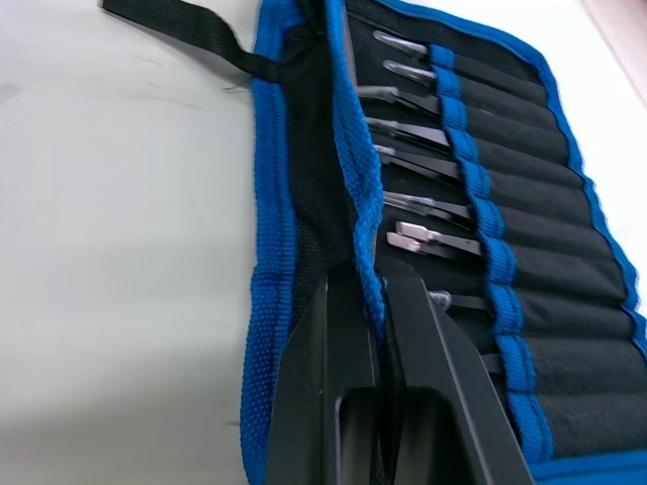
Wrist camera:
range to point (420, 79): 17.0 centimetres
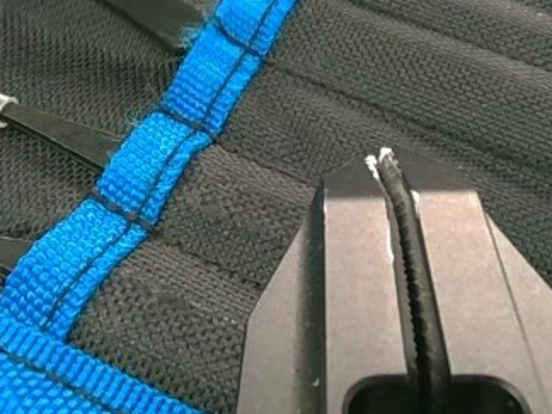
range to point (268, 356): 6.4 centimetres
